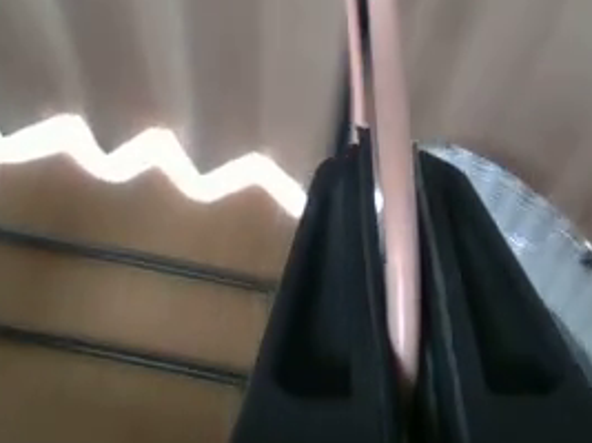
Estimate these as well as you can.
Quick one: the spot at pixel 260,227 nearer the lens than the spot at pixel 493,173?
Answer:
no
Quick one: the spot at pixel 242,36 nearer the lens than the spot at pixel 185,118?
Answer:
yes
Tell me how far into the scene the spot at pixel 18,373 sits, measured from the camera.
Answer:
108.7 centimetres
In this picture, how far from the camera is the spot at pixel 69,382?
Answer:
108.4 centimetres
